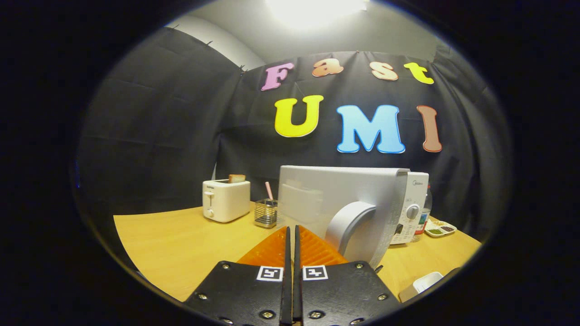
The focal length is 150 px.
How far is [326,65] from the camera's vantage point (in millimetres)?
787

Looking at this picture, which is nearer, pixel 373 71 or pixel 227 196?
pixel 227 196

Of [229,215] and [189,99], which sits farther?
[189,99]

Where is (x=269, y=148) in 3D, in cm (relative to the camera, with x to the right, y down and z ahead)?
(-14.3, -13.8, 84.4)

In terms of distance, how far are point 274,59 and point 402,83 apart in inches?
93.19

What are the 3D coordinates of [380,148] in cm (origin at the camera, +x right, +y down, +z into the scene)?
(40.9, -11.3, 61.1)

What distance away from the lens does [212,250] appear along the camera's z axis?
27.0cm

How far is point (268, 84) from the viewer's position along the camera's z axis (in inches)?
36.67

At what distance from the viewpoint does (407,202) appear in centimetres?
26.9

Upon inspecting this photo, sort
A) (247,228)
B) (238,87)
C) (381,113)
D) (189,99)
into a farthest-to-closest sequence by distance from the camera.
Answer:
(238,87) > (189,99) > (381,113) > (247,228)

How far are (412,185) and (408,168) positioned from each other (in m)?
0.401

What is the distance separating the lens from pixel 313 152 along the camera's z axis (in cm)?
74.7

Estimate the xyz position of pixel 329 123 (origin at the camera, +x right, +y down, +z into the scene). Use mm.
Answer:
(183, -268, 720)

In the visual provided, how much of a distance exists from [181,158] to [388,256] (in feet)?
3.603

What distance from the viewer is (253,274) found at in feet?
0.185

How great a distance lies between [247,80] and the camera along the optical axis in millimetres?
1027

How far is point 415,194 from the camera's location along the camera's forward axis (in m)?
0.263

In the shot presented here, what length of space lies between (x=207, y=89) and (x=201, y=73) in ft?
0.611

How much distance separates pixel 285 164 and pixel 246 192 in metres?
0.306

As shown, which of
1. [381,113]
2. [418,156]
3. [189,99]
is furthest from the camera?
[189,99]

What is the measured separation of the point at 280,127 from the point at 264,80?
0.554 meters

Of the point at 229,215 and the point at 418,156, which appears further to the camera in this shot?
the point at 418,156

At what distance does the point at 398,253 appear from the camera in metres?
0.237
